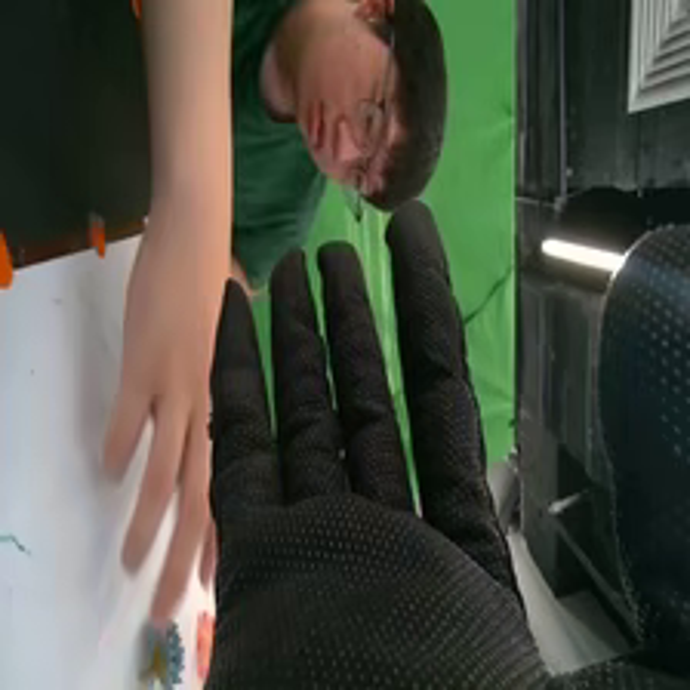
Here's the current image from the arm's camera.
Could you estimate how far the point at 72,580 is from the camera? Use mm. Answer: 199 mm
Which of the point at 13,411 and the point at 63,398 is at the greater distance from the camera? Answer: The point at 63,398
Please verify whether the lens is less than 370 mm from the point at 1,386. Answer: Yes
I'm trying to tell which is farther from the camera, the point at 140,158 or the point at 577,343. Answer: The point at 577,343
